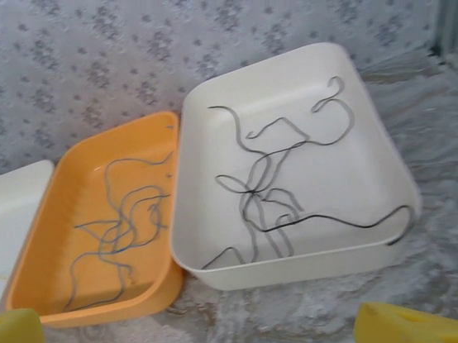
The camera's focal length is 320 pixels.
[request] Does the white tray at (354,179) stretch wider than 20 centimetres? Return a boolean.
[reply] true
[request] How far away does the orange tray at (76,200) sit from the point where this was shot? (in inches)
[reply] Looks like 23.5 inches.
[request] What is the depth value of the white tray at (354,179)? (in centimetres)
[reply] I'd estimate 41.2 centimetres.
